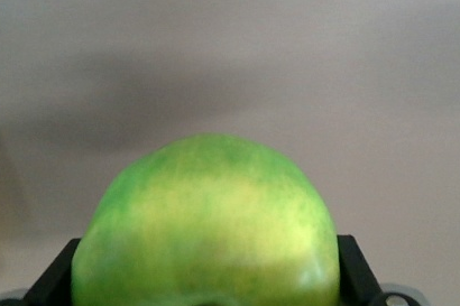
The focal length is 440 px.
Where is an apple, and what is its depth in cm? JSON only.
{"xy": [208, 252], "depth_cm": 10.7}
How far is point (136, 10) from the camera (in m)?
0.302
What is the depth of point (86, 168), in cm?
36.0
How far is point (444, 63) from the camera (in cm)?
31.9
